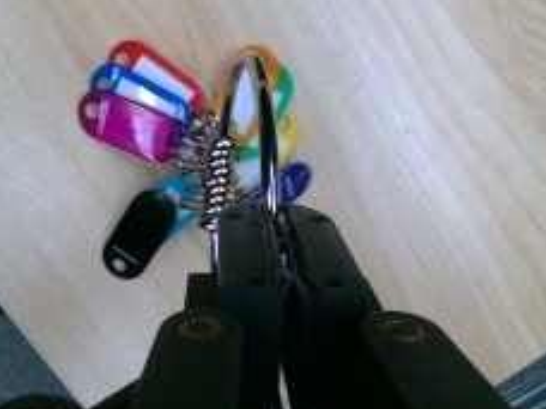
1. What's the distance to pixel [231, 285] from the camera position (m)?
0.082 metres
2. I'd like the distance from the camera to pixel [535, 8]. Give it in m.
0.262 metres
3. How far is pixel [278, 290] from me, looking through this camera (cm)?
8.5 centimetres
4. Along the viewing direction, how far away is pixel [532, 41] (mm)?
265 millimetres
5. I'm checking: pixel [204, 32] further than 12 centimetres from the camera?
yes
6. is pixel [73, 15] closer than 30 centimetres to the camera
yes
